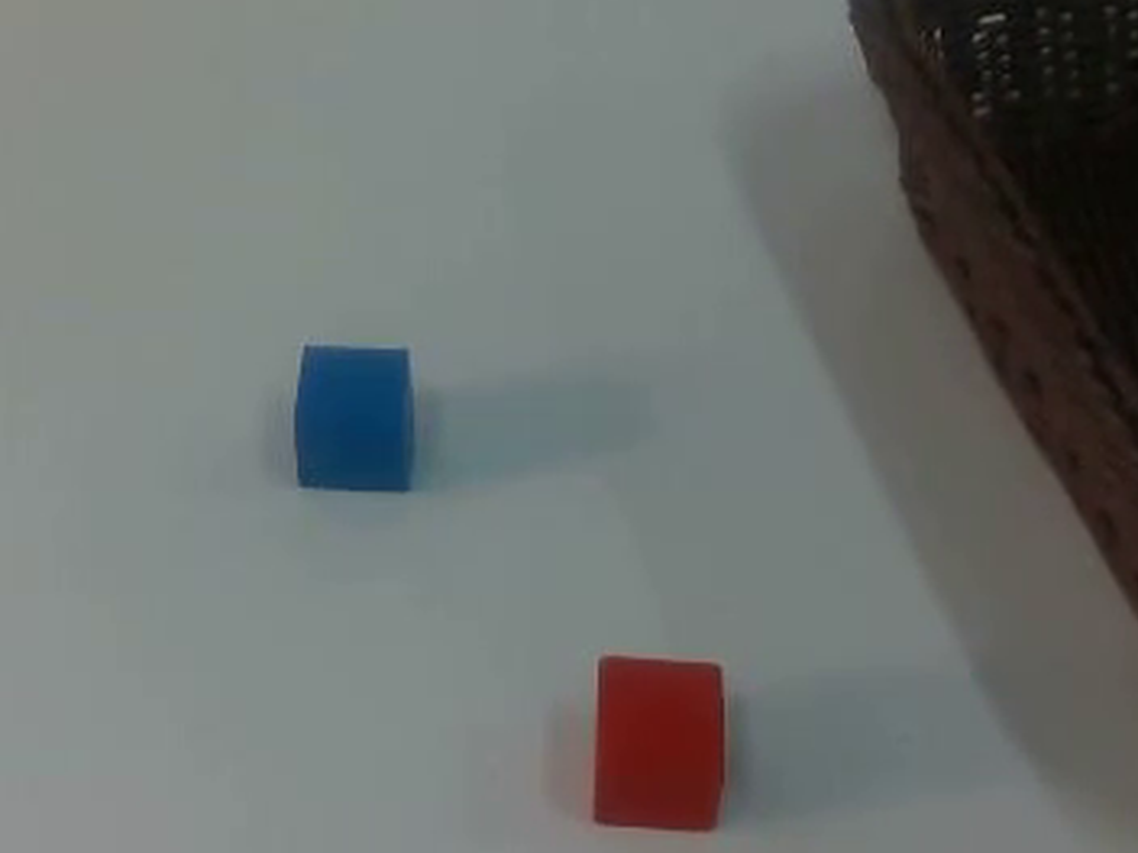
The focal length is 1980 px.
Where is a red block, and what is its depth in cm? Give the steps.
Position in the image: (657, 705)
Opposite edges: (659, 660), (659, 828)
Apparent span = 828 − 660 = 168 px
Physical span ≈ 3.9 cm
Depth = focal length × physical span ÷ apparent span = 1980 × 3.9 ÷ 168 = 46.0 cm
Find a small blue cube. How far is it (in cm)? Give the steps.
Position in the image: (357, 428)
Opposite edges: (354, 347), (354, 489)
Apparent span = 489 − 347 = 142 px
Physical span ≈ 3.8 cm
Depth = focal length × physical span ÷ apparent span = 1980 × 3.8 ÷ 142 = 53.0 cm
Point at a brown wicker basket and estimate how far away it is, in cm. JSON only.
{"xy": [1094, 82], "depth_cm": 61.4}
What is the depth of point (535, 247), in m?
0.603
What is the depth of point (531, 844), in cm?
46.2
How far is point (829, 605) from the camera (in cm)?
51.1
